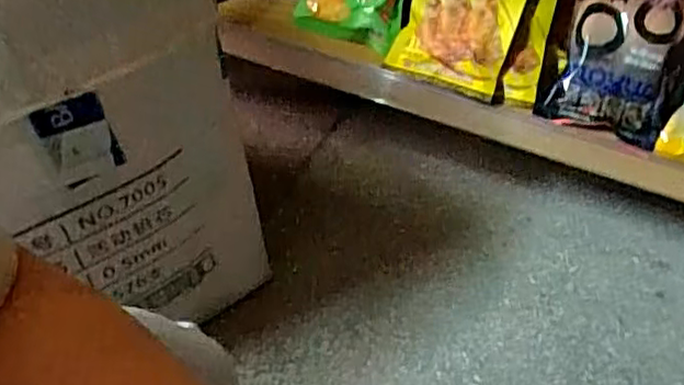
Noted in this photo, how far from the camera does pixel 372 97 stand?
2.933 ft

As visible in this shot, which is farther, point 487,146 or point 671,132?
point 487,146

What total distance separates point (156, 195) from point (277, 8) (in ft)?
1.393

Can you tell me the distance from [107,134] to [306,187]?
0.442 meters

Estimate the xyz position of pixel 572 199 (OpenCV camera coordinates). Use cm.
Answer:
(29.8, 0.9, 88.0)

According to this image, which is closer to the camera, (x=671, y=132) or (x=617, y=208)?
(x=671, y=132)

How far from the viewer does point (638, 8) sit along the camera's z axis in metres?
0.774

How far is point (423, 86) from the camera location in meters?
0.865

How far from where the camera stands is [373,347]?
2.527 feet

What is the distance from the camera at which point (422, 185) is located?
0.916m

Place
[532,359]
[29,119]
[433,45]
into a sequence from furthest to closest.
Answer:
1. [433,45]
2. [532,359]
3. [29,119]

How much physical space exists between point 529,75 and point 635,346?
0.326 meters

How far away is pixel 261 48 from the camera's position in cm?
91.9

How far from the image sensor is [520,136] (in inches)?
32.04

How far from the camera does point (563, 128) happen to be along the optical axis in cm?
80.2

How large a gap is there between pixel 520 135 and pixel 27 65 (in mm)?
532

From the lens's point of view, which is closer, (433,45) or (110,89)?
(110,89)

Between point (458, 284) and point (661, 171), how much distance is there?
0.860 feet

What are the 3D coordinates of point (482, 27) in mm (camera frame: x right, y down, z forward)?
(171, -198, 824)

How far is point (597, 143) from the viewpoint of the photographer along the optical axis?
0.788m

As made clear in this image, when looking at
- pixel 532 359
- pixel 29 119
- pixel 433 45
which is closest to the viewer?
pixel 29 119

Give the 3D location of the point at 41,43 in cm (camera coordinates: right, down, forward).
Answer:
(-19.4, -9.8, 47.9)

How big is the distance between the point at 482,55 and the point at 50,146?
0.478 metres
